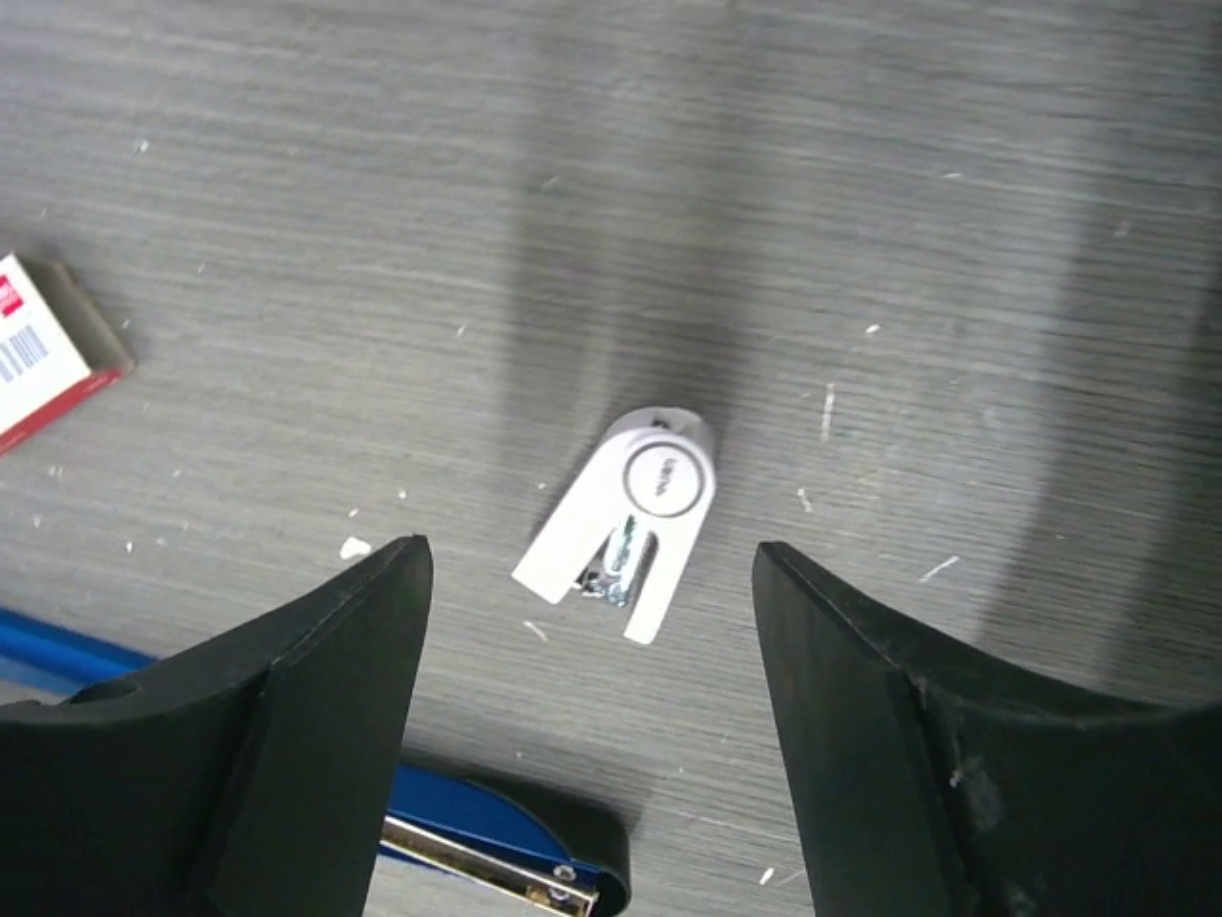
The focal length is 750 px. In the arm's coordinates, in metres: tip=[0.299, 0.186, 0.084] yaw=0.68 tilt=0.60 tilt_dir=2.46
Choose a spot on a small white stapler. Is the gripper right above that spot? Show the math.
Small white stapler: at (634, 511)
Spot straight below the gripper: (619, 482)
Gap right in the picture ≈ 0.004 m
Gap up in the picture ≈ -0.008 m
Picture right, in the arm's axes = (cos(yaw), sin(yaw)) = (cos(0.68), sin(0.68)) = (0.778, 0.629)
Picture up, in the arm's axes = (-sin(yaw), cos(yaw)) = (-0.629, 0.778)
Move = gap right * picture right + gap up * picture up = 0.004 * (0.778, 0.629) + (-0.008) * (-0.629, 0.778) = (0.008, -0.004) m
Goal = tip + move = (0.299, 0.186) + (0.008, -0.004) = (0.307, 0.182) m
Distance to move = sqrt(0.008^2 + (-0.004)^2) = 0.009 m
Lined up (within 0.02 m)? 0.009 < 0.02, so yes
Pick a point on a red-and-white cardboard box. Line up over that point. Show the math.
Red-and-white cardboard box: at (62, 352)
Spot straight below the gripper: (619, 482)
Gap right in the picture ≈ -0.163 m
Gap up in the picture ≈ 0.031 m
Picture right, in the arm's axes = (cos(yaw), sin(yaw)) = (cos(0.68), sin(0.68)) = (0.778, 0.629)
Picture up, in the arm's axes = (-sin(yaw), cos(yaw)) = (-0.629, 0.778)
Move = gap right * picture right + gap up * picture up = -0.163 * (0.778, 0.629) + 0.031 * (-0.629, 0.778) = (-0.146, -0.078) m
Goal = tip + move = (0.299, 0.186) + (-0.146, -0.078) = (0.153, 0.108) m
Distance to move = sqrt((-0.146)^2 + (-0.078)^2) = 0.166 m
Already lined up (within 0.02 m)? 0.166 >= 0.02, so no
